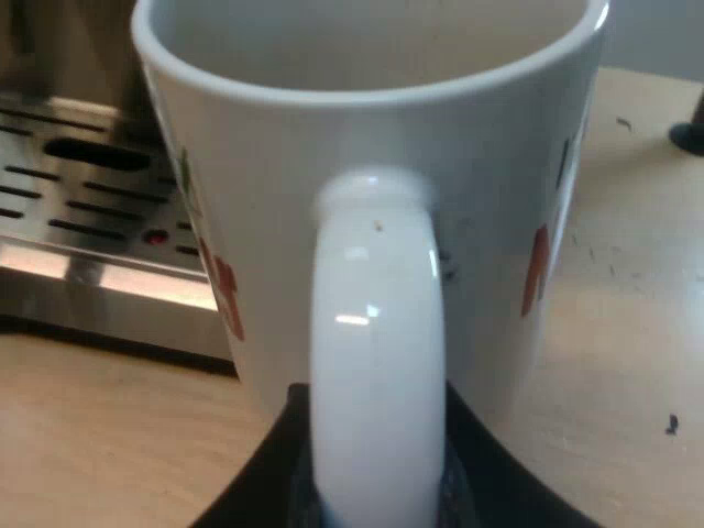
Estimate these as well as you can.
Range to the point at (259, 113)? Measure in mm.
99 millimeters
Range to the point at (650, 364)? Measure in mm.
360 millimeters
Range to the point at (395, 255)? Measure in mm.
89 millimeters
